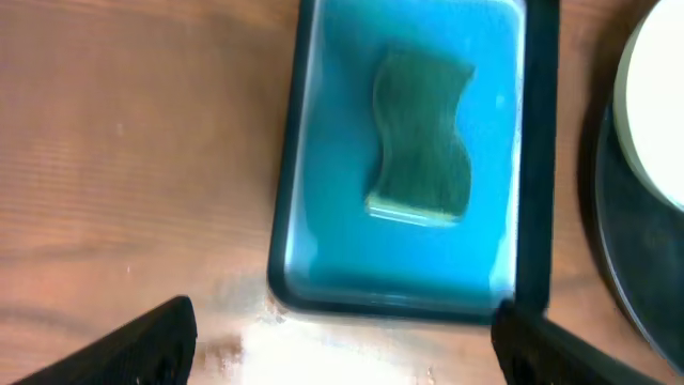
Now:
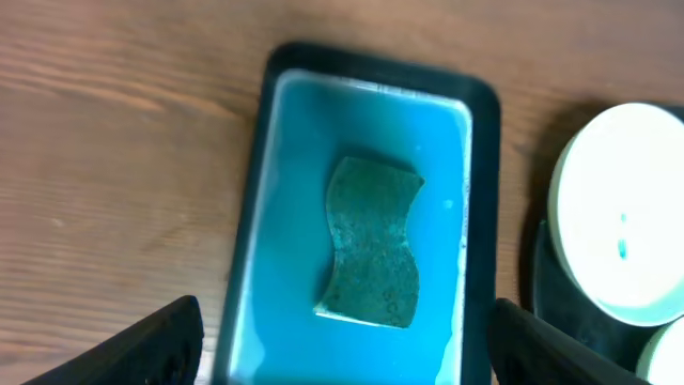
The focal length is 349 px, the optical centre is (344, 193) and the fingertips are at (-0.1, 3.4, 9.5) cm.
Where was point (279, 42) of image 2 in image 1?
out of view
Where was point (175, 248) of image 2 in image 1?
[227, 149]
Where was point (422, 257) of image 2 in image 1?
[474, 151]
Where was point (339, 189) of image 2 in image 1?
[385, 84]
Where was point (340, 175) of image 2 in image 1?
[385, 72]
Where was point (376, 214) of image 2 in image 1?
[424, 108]
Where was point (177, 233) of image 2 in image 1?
[228, 135]
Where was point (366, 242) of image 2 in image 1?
[415, 136]
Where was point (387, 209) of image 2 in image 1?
[435, 102]
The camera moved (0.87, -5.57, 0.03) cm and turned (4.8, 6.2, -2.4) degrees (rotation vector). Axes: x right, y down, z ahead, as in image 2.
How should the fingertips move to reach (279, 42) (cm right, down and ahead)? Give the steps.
Same point in image 1: out of view, so can't triangulate
Depth by eye: about 29.4 cm
Right of the camera = (x - centre x) * depth / focal length = (279 - 344) * 29.4 / 349 = -5.5 cm
Down from the camera = (y - centre y) * depth / focal length = (42 - 193) * 29.4 / 349 = -12.7 cm
From the fingertips = (right, down, depth) - fingertips = (-5.5, -12.7, 29.4) - (-0.1, 3.4, 9.5) = (-5.4, -16.1, 19.9) cm
Between the fingers? no
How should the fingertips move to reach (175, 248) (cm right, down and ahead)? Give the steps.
Same point in image 1: (227, 149)
Lens distortion: small
Corrected for the turn = (227, 149) rotated by (-4.8, -6.2, 2.4) degrees = (186, 171)
Parallax in y = 171 - 248 = -77 px
Pixels from centre = 171 - 193 = -22 px
Depth = (focal length * move down - pixels from centre * move ahead) / parallax = (349 * (-5.57) - (-22) * 0.03) / (-77) = (-1943.93 - (-0.66)) / (-77) = -1943.27 / (-77) = 25.2 cm
Right of the camera = (x - centre x) * depth / focal length = (175 - 344) * 25.2 / 349 = -12.2 cm
Down from the camera = (y - centre y) * depth / focal length = (248 - 193) * 25.2 / 349 = 4.0 cm
From the fingertips = (right, down, depth) - fingertips = (-12.2, 4.0, 25.2) - (-0.1, 3.4, 9.5) = (-12.1, 0.6, 15.7) cm
Between the fingers? no
